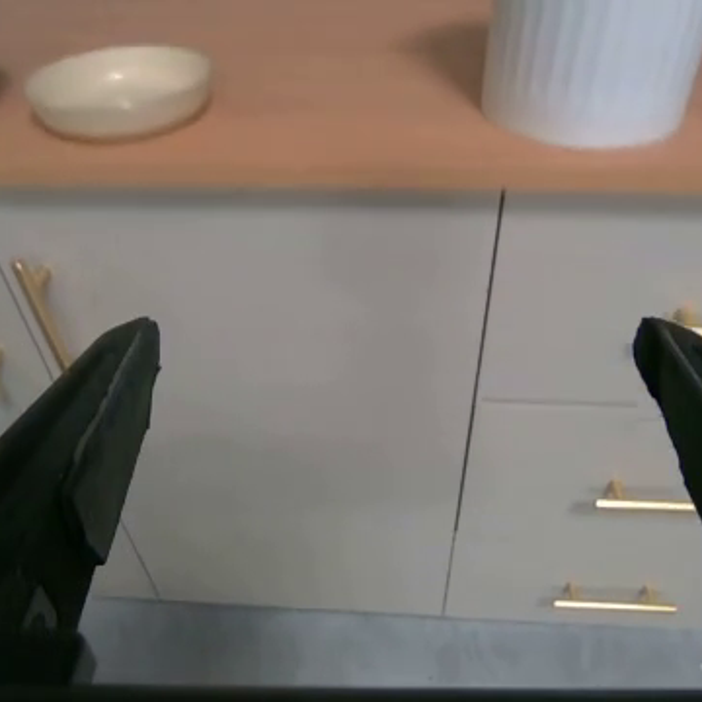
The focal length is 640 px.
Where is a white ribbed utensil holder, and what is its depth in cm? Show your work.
Position in the image: (593, 59)
Edge pixels: (486, 74), (695, 74)
Size in pixels = 695 - 486 = 209 px
Real size ≈ 13.1 cm
Distance from the camera = focal length × real size / size in pixels = 640 × 13.1 / 209 = 40.1 cm
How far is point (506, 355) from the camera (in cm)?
54.1
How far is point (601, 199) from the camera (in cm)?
42.8
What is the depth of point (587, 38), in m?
0.372
